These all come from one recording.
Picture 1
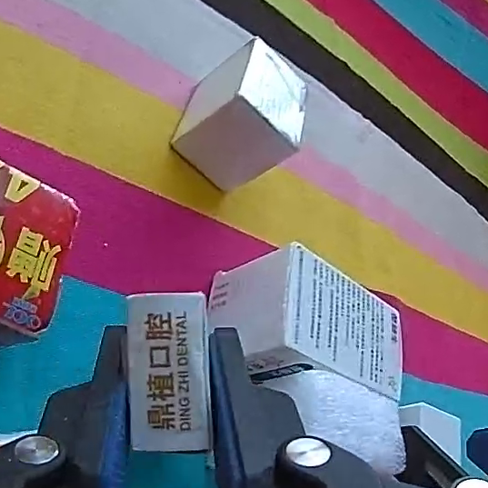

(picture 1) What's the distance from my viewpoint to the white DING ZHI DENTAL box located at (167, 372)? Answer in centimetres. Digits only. 10.6
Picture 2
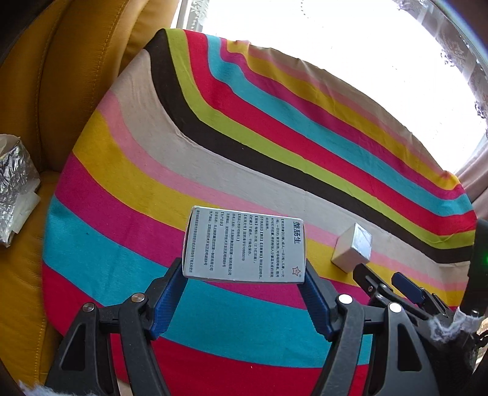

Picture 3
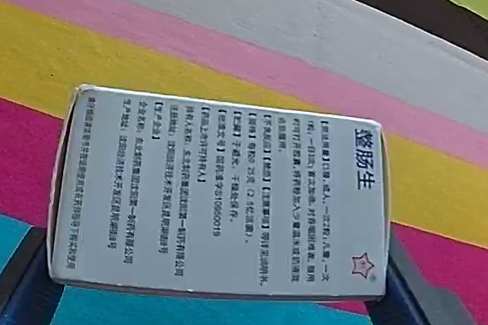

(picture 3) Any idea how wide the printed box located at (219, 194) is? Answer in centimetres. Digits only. 3.7
